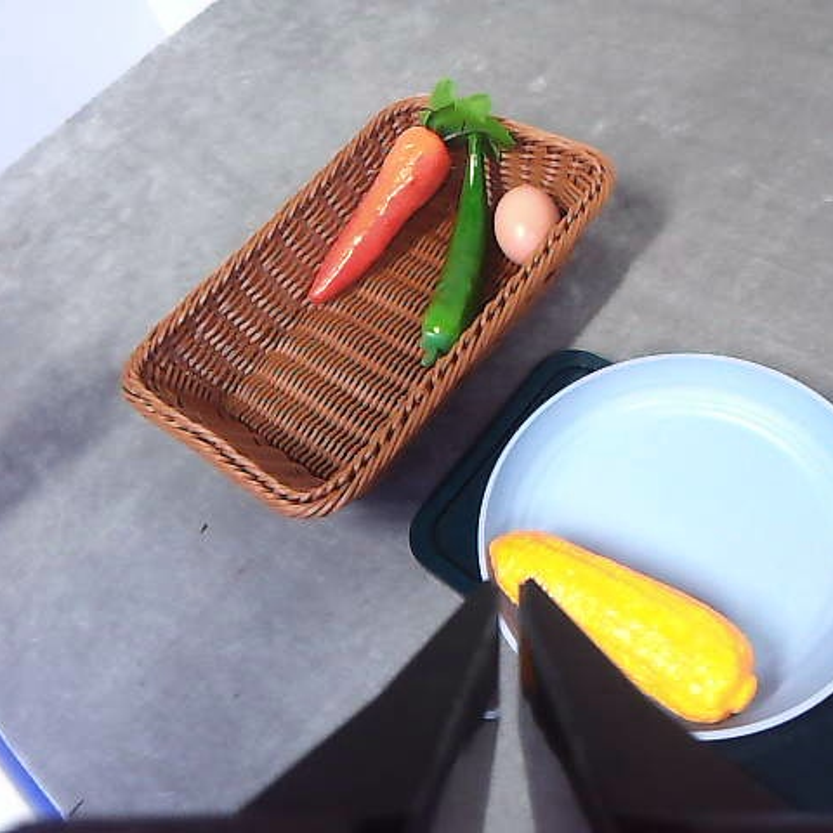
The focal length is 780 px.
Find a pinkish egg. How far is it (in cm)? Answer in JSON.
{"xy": [526, 219], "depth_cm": 49.2}
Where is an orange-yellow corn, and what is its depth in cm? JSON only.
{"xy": [627, 623], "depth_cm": 34.3}
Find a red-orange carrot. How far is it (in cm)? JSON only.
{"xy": [380, 209], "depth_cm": 52.3}
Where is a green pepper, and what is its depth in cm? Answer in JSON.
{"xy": [459, 262], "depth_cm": 49.7}
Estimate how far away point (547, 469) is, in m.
0.43
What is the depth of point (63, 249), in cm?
66.3
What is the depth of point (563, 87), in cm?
63.3
